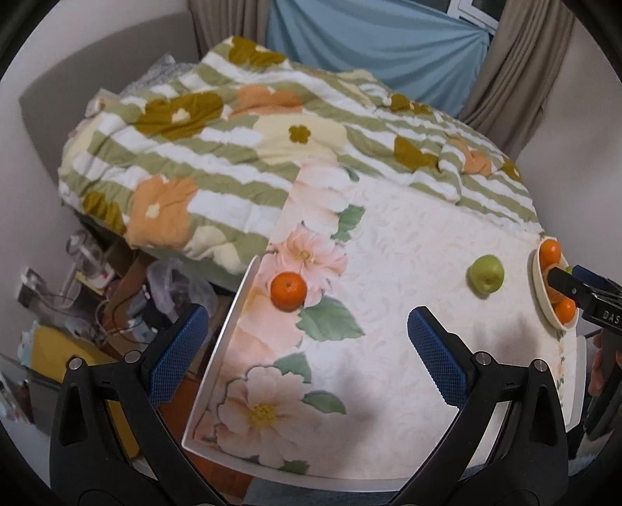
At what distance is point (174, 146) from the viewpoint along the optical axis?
61.6cm

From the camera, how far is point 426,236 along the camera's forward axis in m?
0.312

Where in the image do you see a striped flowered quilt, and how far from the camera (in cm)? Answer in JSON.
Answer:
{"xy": [241, 156], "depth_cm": 62.3}

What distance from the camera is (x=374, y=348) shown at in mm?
223

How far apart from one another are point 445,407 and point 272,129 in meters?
0.737

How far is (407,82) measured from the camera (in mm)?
1158

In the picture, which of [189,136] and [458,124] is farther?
[458,124]

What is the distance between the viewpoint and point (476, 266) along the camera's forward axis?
0.263m

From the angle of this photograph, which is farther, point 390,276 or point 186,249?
point 186,249

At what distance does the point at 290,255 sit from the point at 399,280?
0.132 m

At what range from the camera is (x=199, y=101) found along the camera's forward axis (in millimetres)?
678

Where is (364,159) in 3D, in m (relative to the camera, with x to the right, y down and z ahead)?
(0.163, -0.236, 0.675)

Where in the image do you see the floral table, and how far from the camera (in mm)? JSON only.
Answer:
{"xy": [389, 370], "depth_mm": 211}

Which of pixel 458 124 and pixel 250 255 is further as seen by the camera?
pixel 458 124

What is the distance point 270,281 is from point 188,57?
1.494 m

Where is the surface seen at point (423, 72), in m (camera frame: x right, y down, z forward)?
(0.689, -1.005, 1.073)

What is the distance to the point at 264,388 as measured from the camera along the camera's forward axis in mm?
189

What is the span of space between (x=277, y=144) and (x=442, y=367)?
66.8 cm

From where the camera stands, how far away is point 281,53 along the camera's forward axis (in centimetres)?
117.2

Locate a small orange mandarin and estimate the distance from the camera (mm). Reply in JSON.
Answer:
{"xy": [288, 291], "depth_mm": 218}
